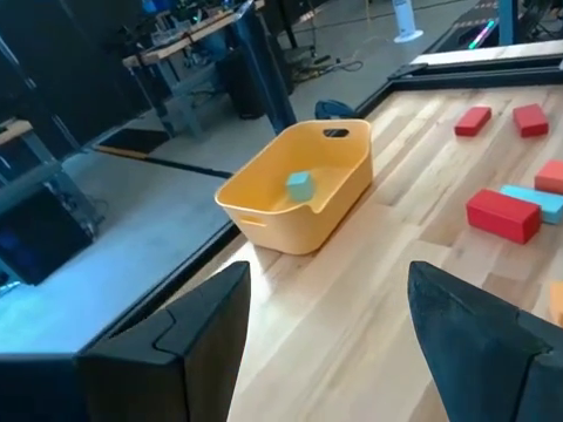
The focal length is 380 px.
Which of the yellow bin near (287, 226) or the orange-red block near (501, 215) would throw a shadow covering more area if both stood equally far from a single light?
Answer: the yellow bin
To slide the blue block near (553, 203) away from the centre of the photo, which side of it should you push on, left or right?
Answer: left
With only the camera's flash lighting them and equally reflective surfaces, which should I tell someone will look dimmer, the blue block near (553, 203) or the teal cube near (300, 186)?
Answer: the teal cube
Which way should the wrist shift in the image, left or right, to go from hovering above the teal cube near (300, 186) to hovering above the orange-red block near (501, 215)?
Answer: right
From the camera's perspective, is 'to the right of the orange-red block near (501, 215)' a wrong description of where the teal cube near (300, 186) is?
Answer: yes
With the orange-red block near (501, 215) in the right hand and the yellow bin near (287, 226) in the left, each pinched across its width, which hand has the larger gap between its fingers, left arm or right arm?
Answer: left arm
